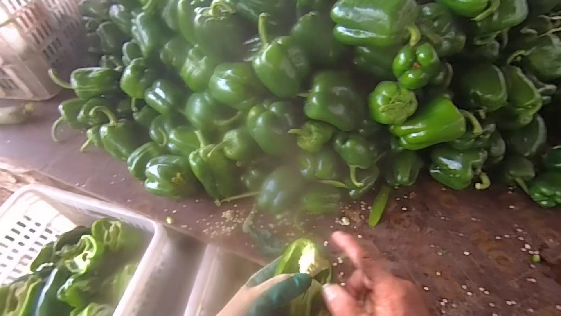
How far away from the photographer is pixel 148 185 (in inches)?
19.93

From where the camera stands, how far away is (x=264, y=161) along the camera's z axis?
0.52 m

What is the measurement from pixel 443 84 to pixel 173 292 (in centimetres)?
67.8

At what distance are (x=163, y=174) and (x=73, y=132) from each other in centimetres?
30.3

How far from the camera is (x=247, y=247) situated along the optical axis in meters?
0.48

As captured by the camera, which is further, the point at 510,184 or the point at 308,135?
the point at 510,184

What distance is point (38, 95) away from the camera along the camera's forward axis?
2.259ft

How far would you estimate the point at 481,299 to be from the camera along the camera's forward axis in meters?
0.44

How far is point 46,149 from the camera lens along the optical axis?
2.077 feet

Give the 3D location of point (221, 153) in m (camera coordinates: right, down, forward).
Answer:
(-0.098, -0.008, 0.492)

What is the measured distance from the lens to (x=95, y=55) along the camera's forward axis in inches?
30.31

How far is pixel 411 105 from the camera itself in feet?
1.46

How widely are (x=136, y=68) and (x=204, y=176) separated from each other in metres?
0.26

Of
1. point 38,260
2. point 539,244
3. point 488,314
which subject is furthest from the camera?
point 38,260

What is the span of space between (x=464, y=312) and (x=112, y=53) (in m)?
0.85

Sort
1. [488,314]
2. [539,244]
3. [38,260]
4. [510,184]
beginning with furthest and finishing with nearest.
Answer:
[38,260]
[510,184]
[539,244]
[488,314]

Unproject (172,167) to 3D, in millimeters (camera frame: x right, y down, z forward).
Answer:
(-182, 16, 497)

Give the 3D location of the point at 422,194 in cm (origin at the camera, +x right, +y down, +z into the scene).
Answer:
(25.5, 6.6, 54.9)

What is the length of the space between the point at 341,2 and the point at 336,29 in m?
0.04

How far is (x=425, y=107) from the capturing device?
1.477ft

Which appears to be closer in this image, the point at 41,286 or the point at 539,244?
the point at 539,244

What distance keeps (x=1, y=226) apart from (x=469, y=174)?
36.19 inches
